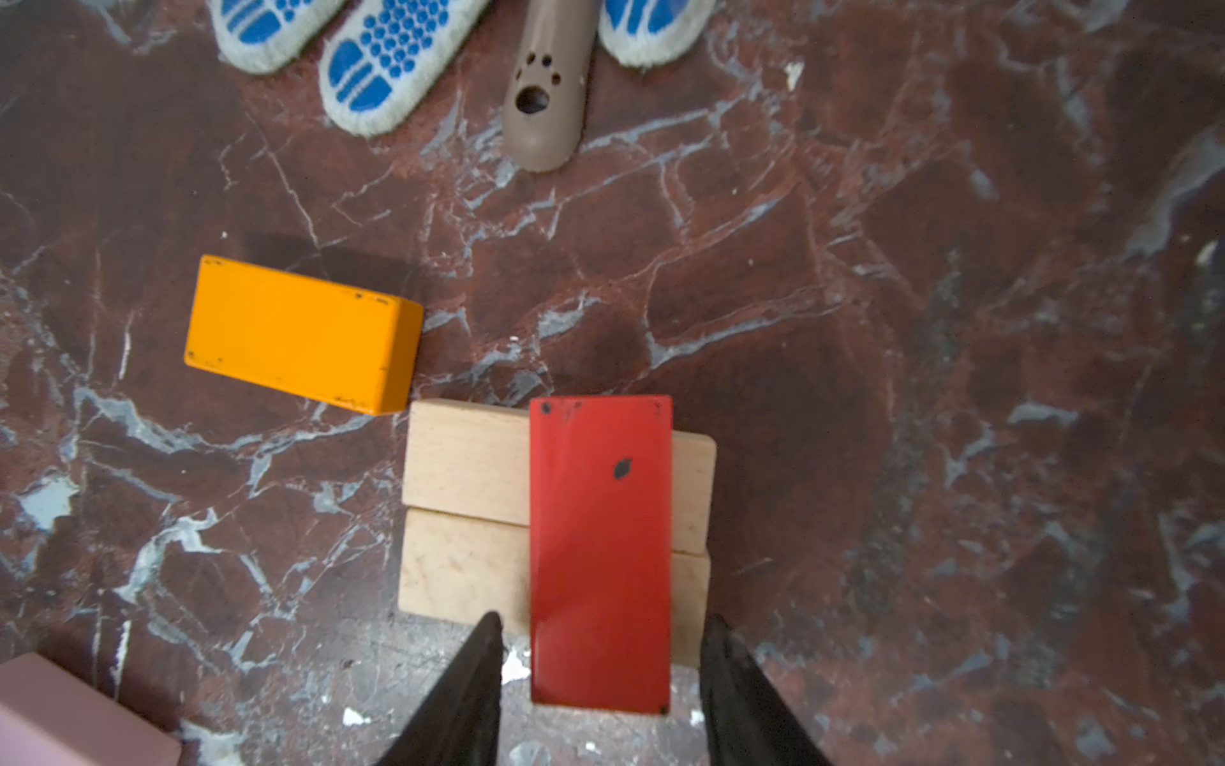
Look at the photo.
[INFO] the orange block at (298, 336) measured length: 2.4 inches
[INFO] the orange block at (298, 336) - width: 1.1 inches
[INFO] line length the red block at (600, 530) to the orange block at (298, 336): 3.6 inches
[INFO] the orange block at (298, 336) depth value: 4.4 inches
